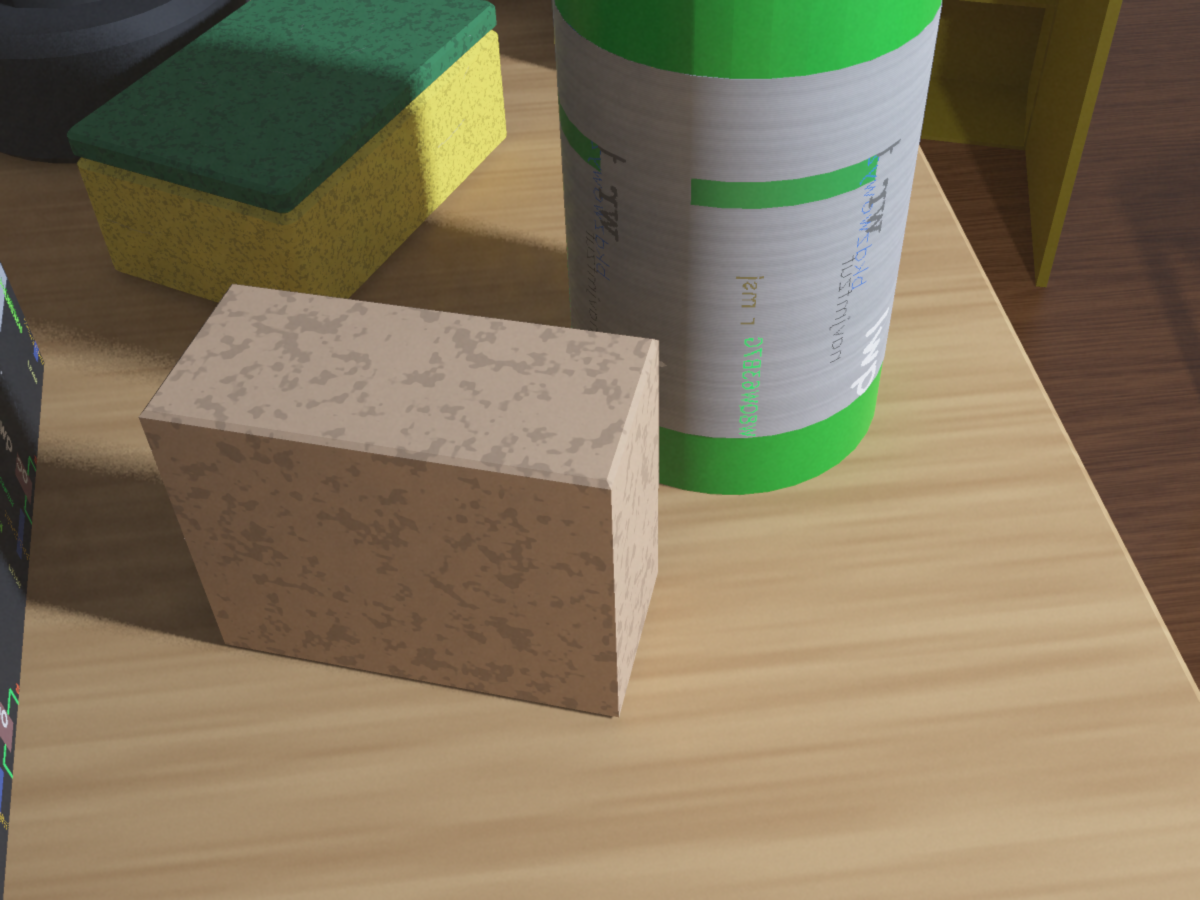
The camera is separated from the sponge at 293,143 by 27 cm.
The camera is separated from the box at 418,491 by 18 cm.
The camera is separated from the point at 650,737 by 21 cm.
The camera is separated from the point at 617,76 by 19 cm.
The camera is separated from the point at 202,21 by 32 cm.
